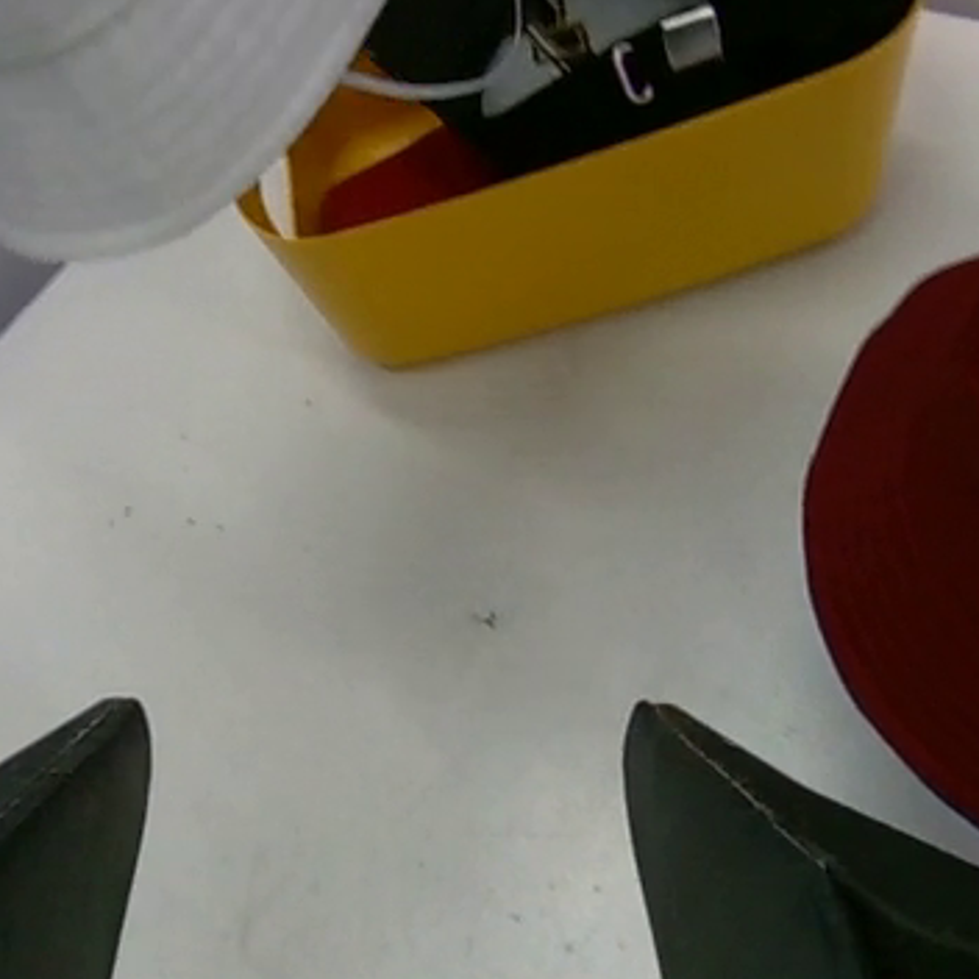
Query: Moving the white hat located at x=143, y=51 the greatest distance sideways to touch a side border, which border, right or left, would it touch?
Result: right
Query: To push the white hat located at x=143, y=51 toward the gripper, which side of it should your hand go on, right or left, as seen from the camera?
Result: left
